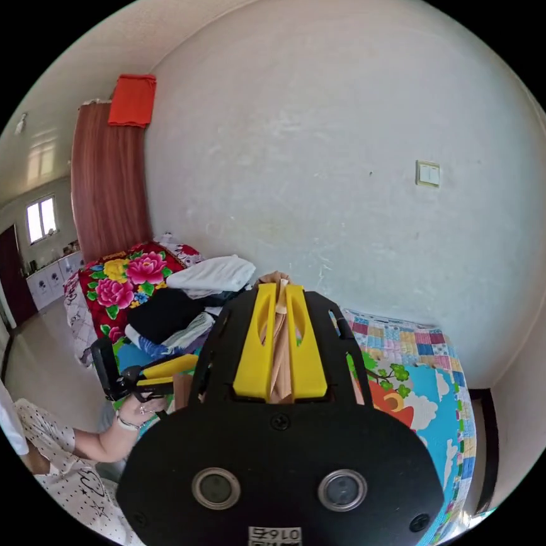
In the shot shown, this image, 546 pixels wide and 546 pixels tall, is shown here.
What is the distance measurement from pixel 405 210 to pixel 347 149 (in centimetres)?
38.3

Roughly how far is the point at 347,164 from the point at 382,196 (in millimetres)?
221

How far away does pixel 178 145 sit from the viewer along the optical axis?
109.6 centimetres

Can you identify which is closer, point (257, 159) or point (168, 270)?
point (257, 159)

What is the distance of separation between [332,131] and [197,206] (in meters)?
1.004

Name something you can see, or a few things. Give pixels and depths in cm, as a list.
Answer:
- patchwork quilt (404, 343): 64.5 cm
- flowered blanket (124, 279): 90.4 cm
- pale wall (329, 167): 73.8 cm

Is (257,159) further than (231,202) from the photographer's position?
No

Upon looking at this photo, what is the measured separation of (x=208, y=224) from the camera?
121.7 centimetres

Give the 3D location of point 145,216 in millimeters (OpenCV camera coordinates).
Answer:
(-1254, -566, 1454)

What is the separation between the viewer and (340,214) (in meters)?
0.797

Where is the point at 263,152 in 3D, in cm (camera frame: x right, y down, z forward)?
(-5.8, -66.2, 85.6)

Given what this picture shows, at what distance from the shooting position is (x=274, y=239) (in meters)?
1.021

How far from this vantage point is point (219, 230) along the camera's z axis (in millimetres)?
1188

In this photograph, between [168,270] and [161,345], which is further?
[168,270]

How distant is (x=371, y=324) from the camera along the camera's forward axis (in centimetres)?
81.4

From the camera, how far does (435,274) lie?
2.105ft

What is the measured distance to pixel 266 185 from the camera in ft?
3.025

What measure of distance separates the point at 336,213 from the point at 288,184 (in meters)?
0.289
